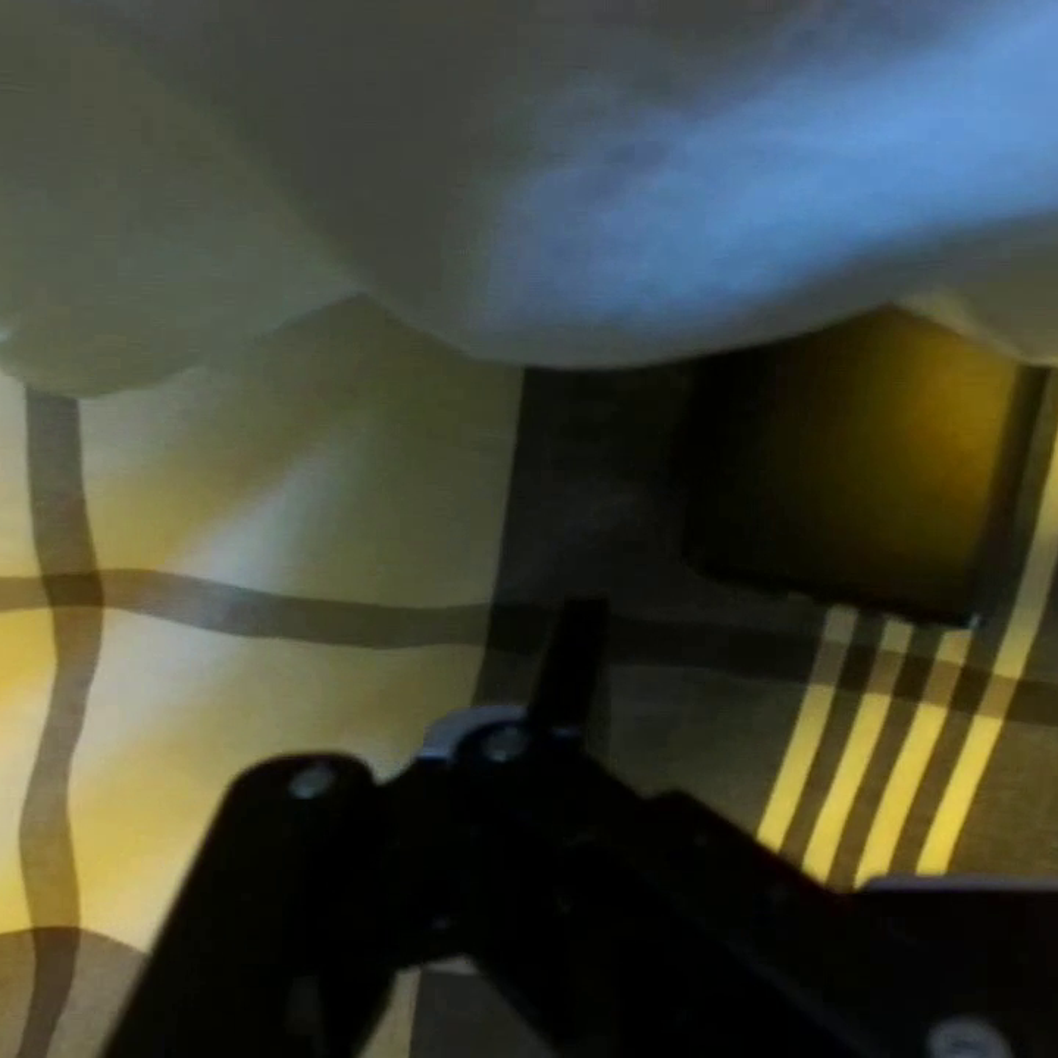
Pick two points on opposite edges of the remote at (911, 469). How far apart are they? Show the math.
Physical size ≈ 6.0 cm
Edge pixels: (683, 417), (1037, 498)
Apparent size = √((1037 − 683)² + (498 − 417)²) = 363 px
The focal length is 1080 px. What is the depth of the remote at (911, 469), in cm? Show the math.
Distance = focal length × physical size / apparent size = 1080 × 6.0 / 363 = 17.9 cm
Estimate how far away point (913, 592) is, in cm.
16.9
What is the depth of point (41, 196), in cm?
11.1
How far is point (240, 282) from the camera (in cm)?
12.5
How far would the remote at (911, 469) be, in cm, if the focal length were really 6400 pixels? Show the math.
Distance = focal length × physical size / apparent size = 6400 × 6.0 / 363 = 105.8 cm
